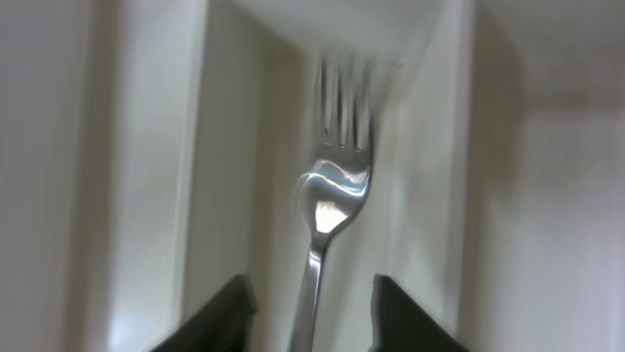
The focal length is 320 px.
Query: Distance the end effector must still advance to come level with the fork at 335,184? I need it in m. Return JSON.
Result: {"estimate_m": 0.076}
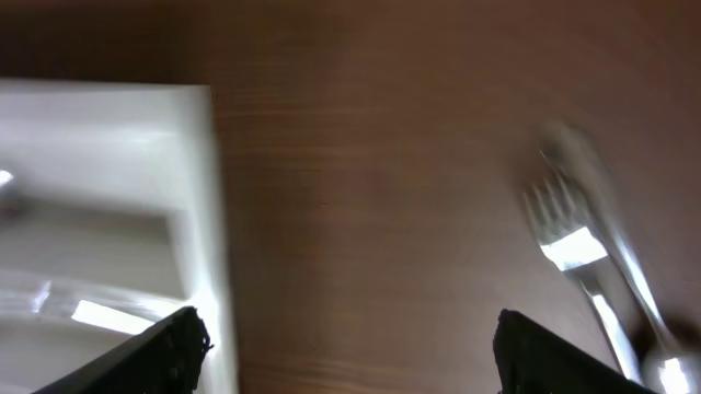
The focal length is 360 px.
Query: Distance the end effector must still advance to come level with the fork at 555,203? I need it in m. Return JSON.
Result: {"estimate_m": 0.095}
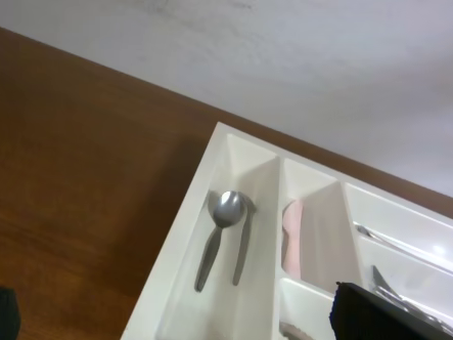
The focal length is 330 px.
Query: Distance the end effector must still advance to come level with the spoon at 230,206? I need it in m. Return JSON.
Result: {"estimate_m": 0.242}
